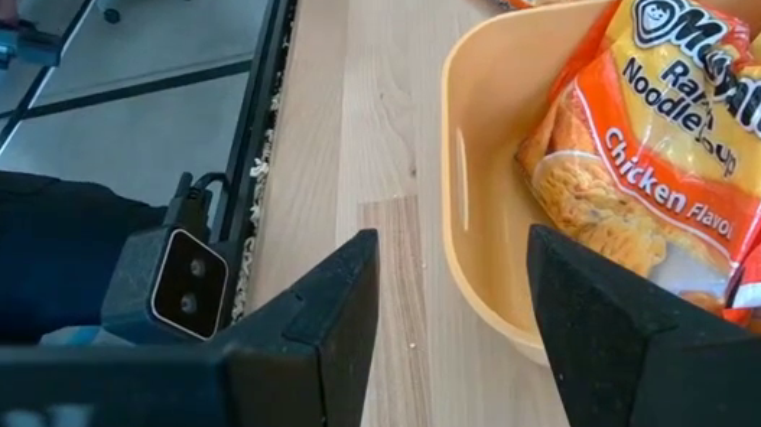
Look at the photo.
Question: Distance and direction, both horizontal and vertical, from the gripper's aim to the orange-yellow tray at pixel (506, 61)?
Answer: right: 36 millimetres, then up: 29 millimetres

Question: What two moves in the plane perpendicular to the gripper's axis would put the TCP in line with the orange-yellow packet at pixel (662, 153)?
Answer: right: 81 millimetres, then up: 4 millimetres

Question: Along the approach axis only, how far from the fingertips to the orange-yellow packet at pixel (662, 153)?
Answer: roughly 65 millimetres

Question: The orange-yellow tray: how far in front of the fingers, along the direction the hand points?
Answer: roughly 128 millimetres

